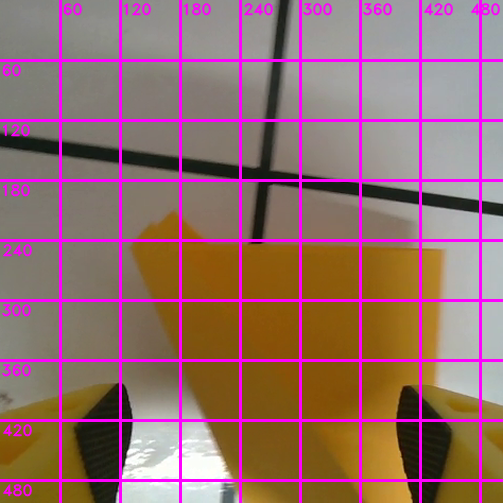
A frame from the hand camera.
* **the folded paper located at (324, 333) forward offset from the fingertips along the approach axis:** 0.028 metres
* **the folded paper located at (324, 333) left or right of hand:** right
